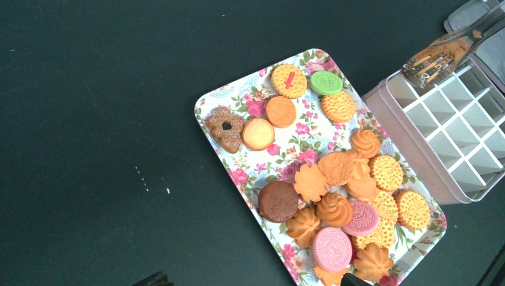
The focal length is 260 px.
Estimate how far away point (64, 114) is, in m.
0.270
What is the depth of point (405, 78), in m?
0.337
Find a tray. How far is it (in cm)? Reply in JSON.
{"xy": [208, 108], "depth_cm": 30.7}
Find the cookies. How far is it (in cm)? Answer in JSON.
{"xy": [333, 202], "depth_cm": 28.6}
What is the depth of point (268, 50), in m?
0.362
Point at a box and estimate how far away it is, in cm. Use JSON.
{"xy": [408, 156], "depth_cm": 33.6}
